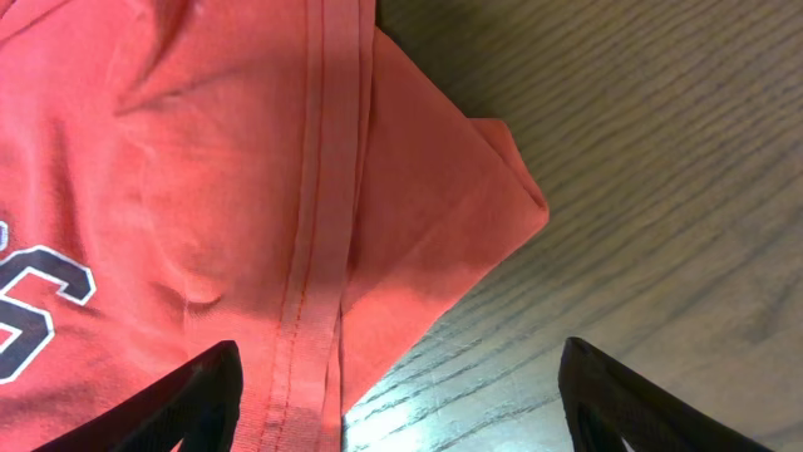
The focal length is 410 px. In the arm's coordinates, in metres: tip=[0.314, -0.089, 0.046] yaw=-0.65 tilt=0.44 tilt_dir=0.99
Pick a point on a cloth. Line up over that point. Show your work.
Cloth: at (260, 199)
Going straight down, the gripper lands at: (403, 317)
Error right in the picture ~ -0.055 m
Error up in the picture ~ 0.045 m
Picture right, in the arm's axes = (cos(yaw), sin(yaw)) = (cos(-0.65), sin(-0.65)) = (0.796, -0.605)
Picture up, in the arm's axes = (-sin(yaw), cos(yaw)) = (0.605, 0.796)
Move = error right * picture right + error up * picture up = -0.055 * (0.796, -0.605) + 0.045 * (0.605, 0.796) = (-0.017, 0.069) m
New position = tip + move = (0.314, -0.089) + (-0.017, 0.069) = (0.297, -0.020) m
Distance to move = sqrt((-0.017)**2 + 0.069**2) = 0.071 m
Lined up before moving (within 0.02 m)? 0.071 >= 0.02, so no
